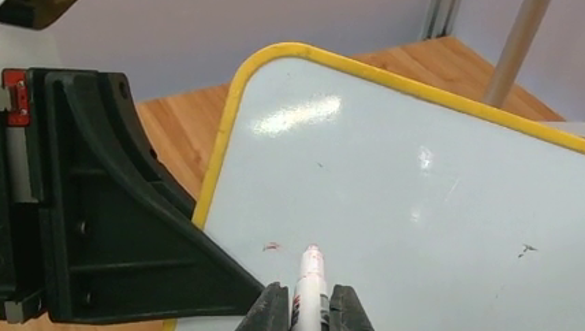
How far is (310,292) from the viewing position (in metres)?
0.140

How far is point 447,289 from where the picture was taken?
0.781 feet

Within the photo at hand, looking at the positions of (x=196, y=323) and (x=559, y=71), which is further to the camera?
(x=559, y=71)

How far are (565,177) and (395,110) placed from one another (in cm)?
7.6

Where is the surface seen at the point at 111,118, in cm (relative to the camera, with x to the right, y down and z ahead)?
(-7.5, -1.9, 25.5)

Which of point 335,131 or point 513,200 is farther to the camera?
point 335,131

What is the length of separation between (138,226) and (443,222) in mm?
125

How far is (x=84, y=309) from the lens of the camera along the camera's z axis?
241 millimetres

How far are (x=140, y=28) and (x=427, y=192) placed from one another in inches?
19.98

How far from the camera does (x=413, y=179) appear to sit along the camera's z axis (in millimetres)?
248

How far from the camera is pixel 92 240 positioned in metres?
0.241

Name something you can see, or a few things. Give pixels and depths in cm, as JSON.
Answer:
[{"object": "marker", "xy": [310, 311], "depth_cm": 13.1}]

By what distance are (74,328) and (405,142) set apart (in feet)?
1.018

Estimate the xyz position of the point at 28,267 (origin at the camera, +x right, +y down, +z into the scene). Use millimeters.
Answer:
(-103, 40, 234)

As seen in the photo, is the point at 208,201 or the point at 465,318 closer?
the point at 465,318

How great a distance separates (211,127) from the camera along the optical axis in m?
0.644

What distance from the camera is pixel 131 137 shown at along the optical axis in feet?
0.841

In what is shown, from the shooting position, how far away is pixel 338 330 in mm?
113
